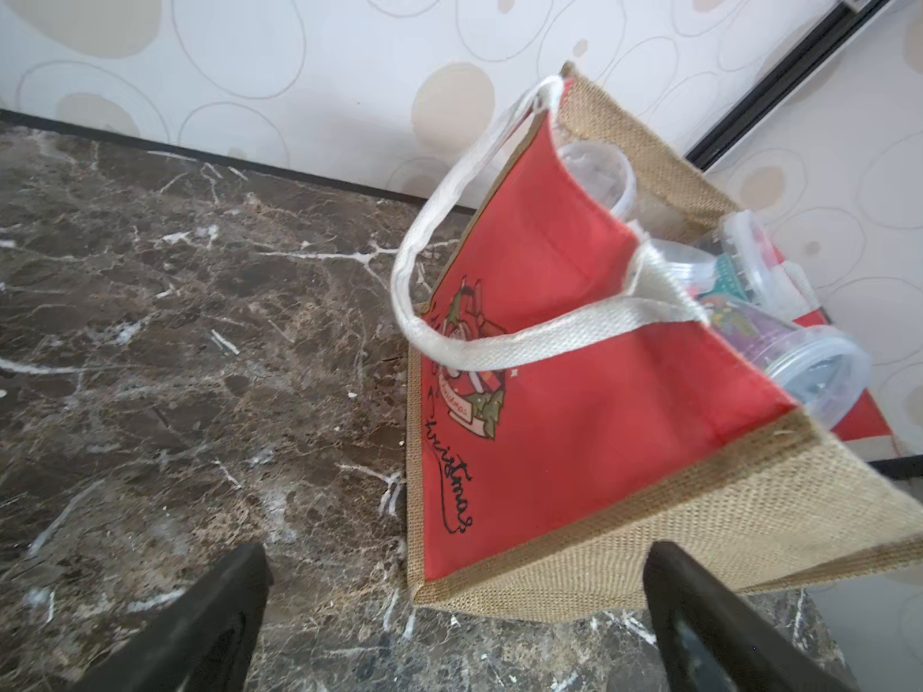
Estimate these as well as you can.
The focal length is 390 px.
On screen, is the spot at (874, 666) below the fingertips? yes
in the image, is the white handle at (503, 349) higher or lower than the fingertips higher
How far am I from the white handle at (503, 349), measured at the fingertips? 92mm
